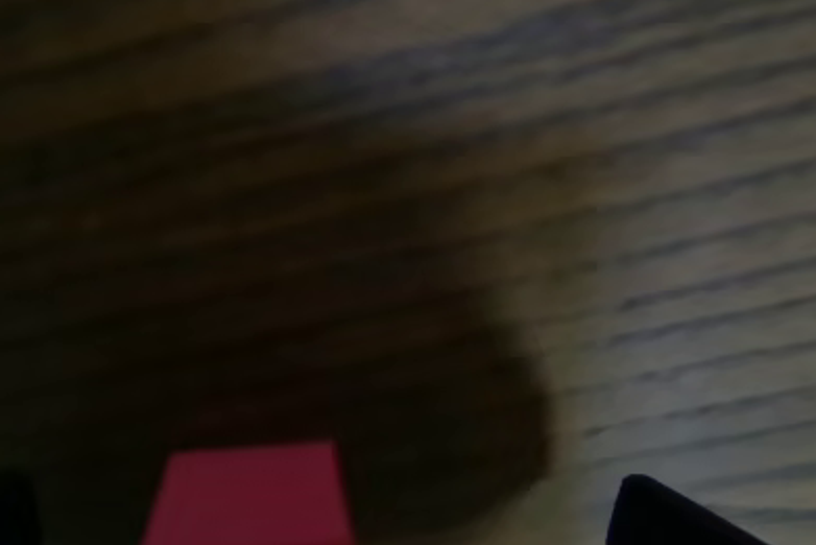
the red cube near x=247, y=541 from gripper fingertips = 0.7 inches.
